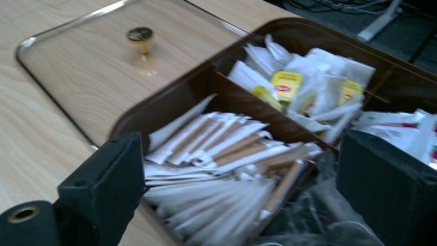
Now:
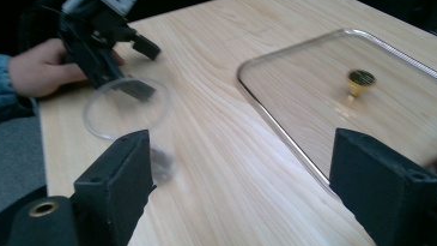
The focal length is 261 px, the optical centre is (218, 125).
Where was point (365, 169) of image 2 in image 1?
on the gripper
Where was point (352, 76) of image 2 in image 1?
[129, 34]
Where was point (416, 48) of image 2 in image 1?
[214, 1]
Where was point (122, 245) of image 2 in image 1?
on the gripper
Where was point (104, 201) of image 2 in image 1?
on the gripper
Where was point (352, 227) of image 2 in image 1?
hidden
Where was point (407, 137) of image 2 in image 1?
hidden
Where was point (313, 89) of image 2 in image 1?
[104, 55]
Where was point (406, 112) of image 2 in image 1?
[191, 61]
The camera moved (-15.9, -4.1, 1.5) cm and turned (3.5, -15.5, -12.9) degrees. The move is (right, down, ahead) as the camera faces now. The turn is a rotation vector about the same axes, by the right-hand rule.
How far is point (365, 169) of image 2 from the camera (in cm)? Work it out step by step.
Match in image 1: it moves with the camera, so can't triangulate
Depth by eye: about 7.9 cm
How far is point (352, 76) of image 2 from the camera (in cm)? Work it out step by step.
Match in image 1: (129, 34)
Lens distortion: small
With the camera's turn undone = (129, 34) rotated by (-3.5, 15.5, 12.9) degrees = (222, 46)
Disparity in x = 222 - 352 = -130 px
Pixels from centre = 222 - 218 = 4 px
Depth = (focal length * move right - pixels from centre * move ahead) / disparity = (261 * (-15.9) - 4 * 1.5) / (-130) = (-4149.9 - 6) / (-130) = -4155.9 / (-130) = 32.0 cm
